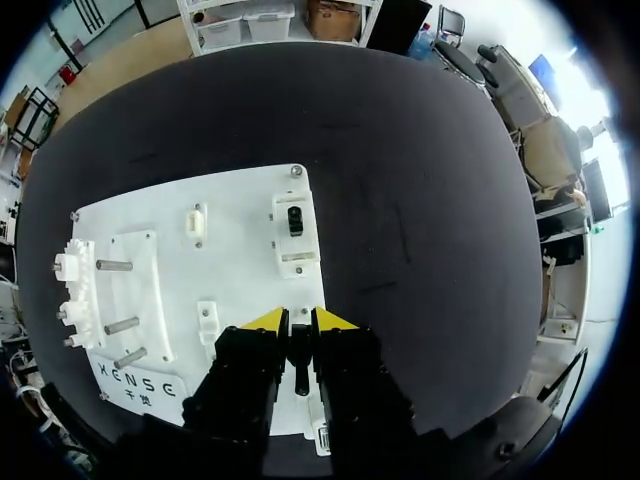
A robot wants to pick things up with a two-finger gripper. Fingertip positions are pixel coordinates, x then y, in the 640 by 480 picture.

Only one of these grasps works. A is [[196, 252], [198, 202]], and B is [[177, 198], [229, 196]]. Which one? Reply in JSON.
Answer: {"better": "A", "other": "misses"}

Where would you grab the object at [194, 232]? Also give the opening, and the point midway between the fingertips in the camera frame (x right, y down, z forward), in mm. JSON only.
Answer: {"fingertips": [[180, 224], [216, 222]], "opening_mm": 34, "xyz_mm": [-89, -8, 155]}

